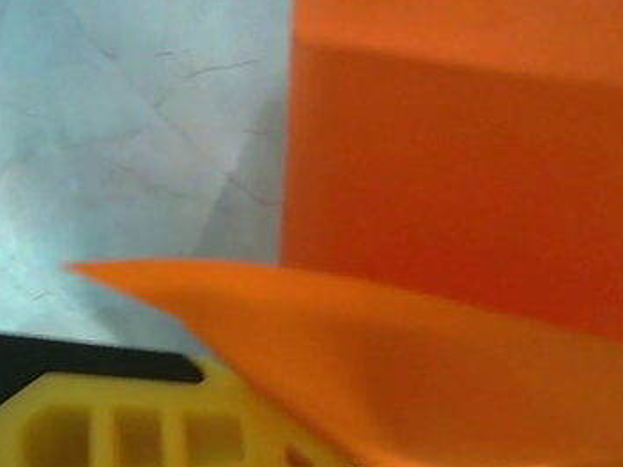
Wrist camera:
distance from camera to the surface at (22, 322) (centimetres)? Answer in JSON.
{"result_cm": 21.1}
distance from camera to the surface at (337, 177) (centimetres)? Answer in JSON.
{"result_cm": 10.4}
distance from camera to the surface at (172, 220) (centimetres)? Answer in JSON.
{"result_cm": 14.0}
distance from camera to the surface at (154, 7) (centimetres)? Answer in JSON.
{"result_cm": 12.4}
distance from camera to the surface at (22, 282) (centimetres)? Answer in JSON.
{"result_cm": 20.2}
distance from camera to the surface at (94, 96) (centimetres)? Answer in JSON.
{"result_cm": 14.6}
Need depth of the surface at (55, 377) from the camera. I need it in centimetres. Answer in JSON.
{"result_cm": 10.6}
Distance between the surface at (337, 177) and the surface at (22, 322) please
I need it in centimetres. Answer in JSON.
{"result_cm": 14.4}
